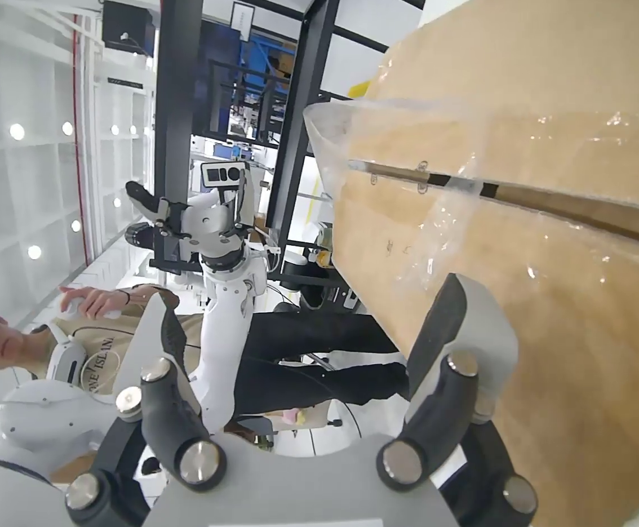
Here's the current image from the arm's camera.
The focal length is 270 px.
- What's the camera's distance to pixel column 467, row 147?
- 0.166 m
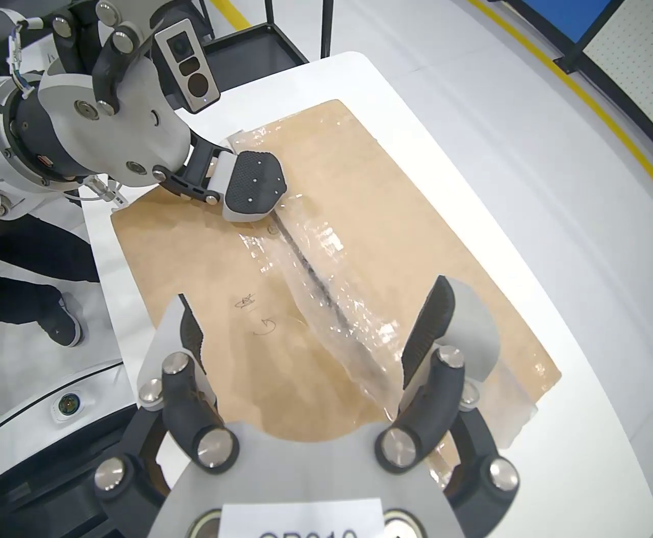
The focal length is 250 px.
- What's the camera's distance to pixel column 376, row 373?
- 0.172 m
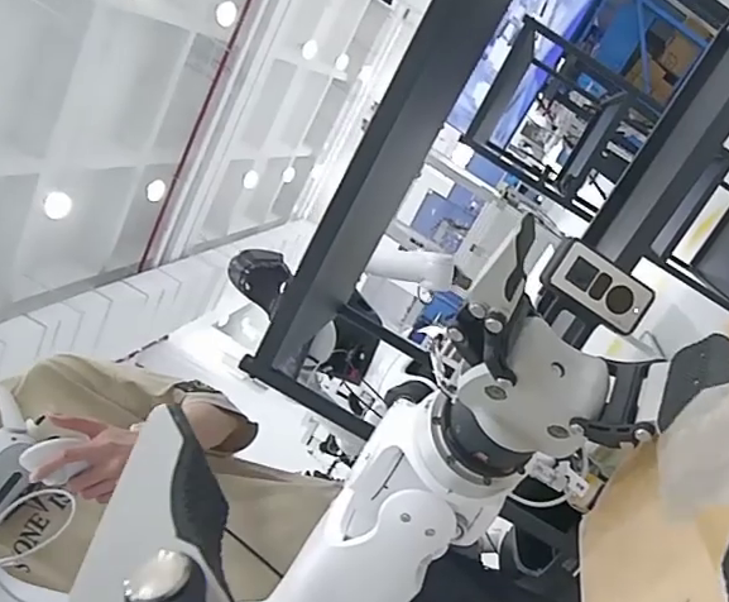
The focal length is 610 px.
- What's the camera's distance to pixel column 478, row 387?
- 0.301 m
